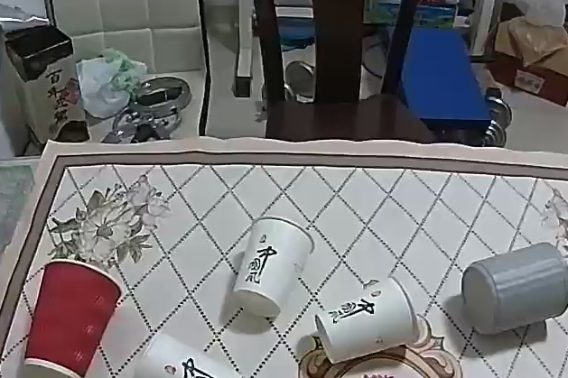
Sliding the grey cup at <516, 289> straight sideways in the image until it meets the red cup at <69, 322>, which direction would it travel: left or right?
left
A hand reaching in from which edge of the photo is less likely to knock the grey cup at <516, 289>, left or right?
left
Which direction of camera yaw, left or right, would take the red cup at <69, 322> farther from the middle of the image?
right
